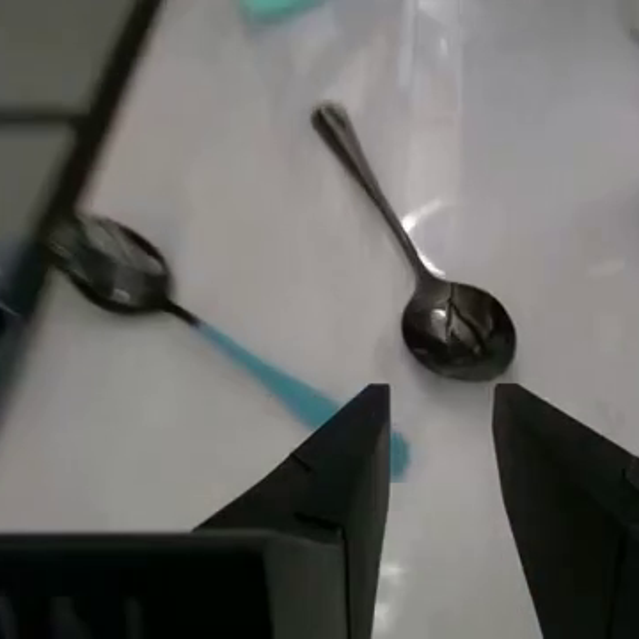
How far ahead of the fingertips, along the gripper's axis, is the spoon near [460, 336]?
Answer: 9.0 cm
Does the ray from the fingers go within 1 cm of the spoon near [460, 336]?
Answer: no
